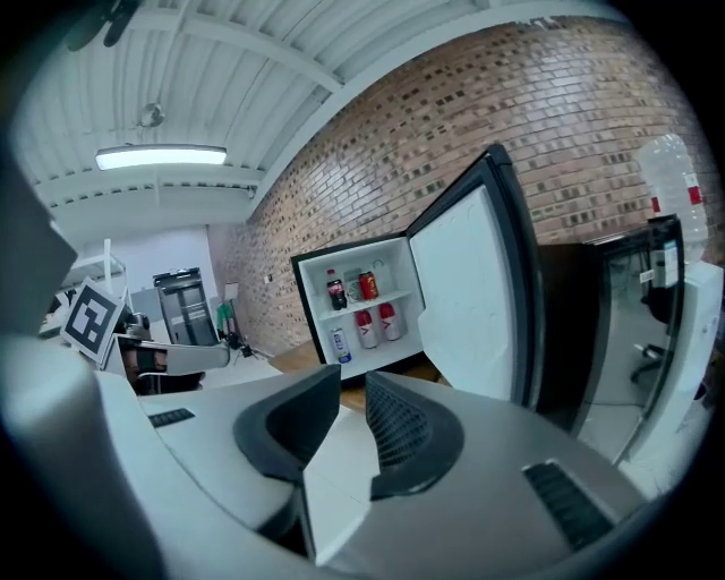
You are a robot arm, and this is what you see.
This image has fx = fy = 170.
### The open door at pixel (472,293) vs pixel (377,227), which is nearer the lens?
The open door at pixel (472,293) is in front.

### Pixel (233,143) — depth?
It's roughly 134.1cm from the lens.

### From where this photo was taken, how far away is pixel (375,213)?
Pixel (375,213) sits about 107.8cm away.

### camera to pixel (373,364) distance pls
Maybe 59.2cm.

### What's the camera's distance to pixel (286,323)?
Somewhere near 217.7cm.

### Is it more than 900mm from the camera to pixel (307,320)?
Nope.

